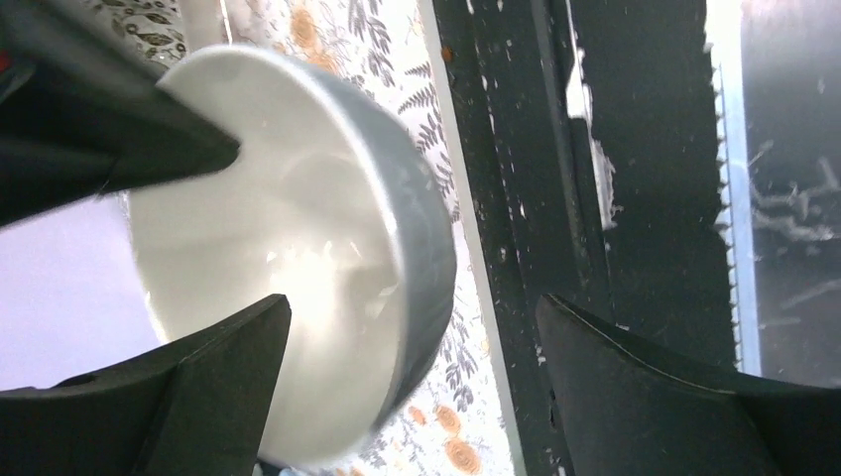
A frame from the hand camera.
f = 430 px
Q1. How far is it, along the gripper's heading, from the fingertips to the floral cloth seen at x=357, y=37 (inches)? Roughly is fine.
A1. 9 in

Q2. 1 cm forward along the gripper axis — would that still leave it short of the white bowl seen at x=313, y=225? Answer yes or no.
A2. yes

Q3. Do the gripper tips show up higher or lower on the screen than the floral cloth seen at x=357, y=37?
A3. lower

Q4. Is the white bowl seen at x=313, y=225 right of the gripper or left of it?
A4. left

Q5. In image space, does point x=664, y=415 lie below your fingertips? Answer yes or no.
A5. yes

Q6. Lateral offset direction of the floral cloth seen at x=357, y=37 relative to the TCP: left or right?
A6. left

